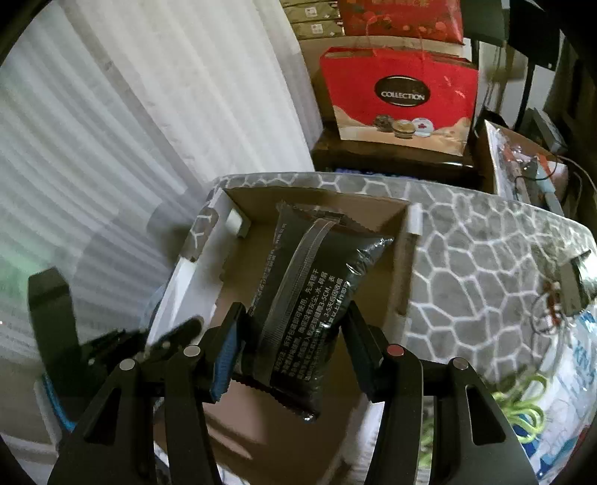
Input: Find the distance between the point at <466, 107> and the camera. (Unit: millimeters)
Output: 300 mm
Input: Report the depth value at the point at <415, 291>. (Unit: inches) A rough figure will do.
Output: 7 in
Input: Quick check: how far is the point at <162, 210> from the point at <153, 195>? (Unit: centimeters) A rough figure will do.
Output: 4 cm
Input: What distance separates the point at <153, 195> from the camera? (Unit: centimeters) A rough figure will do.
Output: 33 cm
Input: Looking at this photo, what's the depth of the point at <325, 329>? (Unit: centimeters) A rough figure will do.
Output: 9 cm
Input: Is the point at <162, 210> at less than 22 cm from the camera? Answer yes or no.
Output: No
